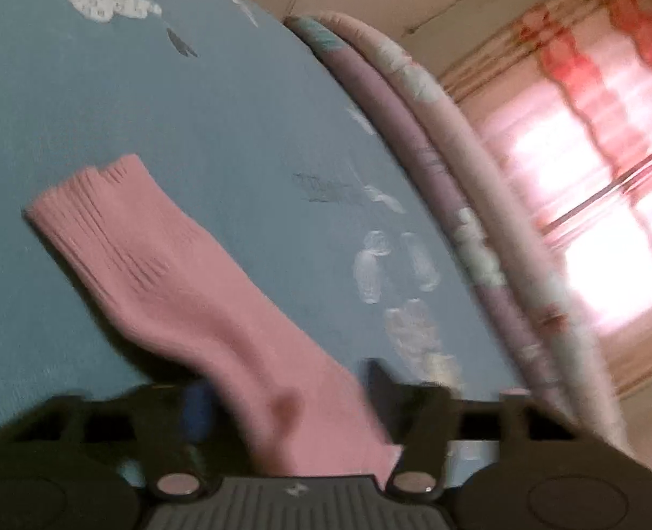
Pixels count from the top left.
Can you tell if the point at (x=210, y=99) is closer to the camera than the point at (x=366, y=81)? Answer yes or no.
Yes.
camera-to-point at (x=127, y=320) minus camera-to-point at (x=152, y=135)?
-7.3 cm.
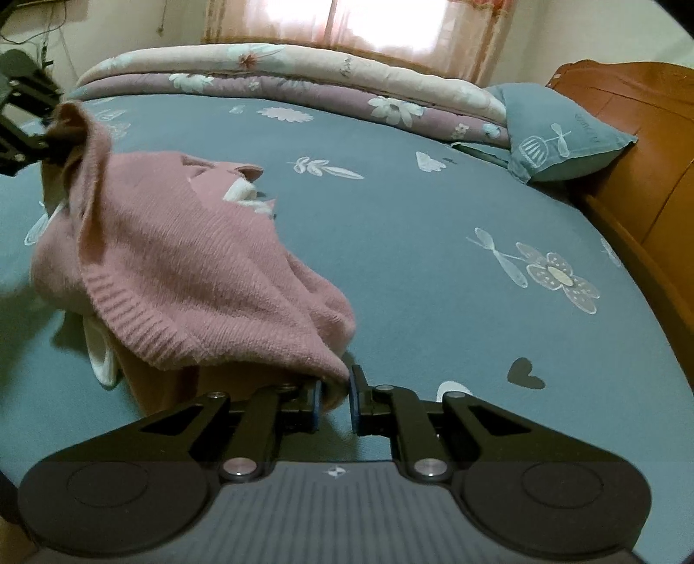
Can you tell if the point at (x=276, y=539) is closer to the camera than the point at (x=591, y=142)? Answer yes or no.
Yes.
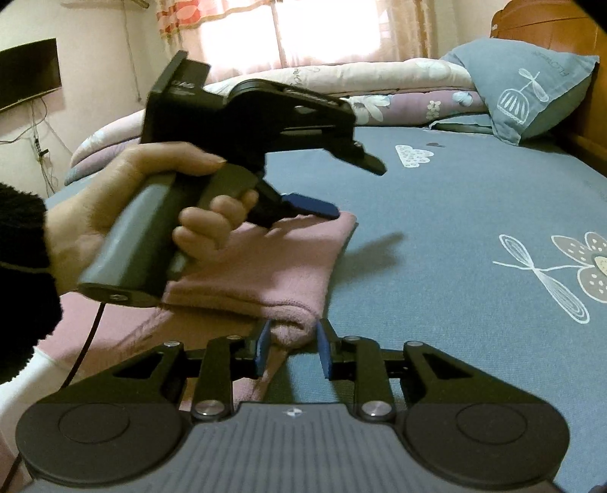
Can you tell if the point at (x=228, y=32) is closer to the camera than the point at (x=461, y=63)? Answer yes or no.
No.
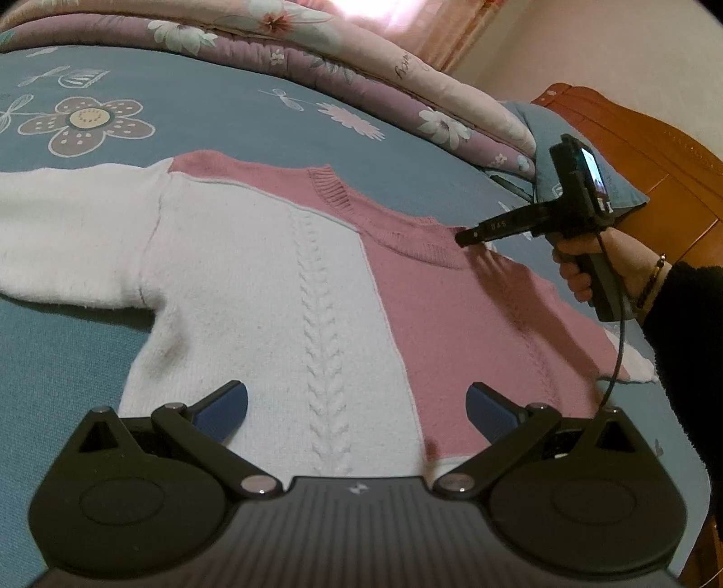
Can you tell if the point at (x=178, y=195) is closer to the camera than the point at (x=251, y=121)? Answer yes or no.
Yes.
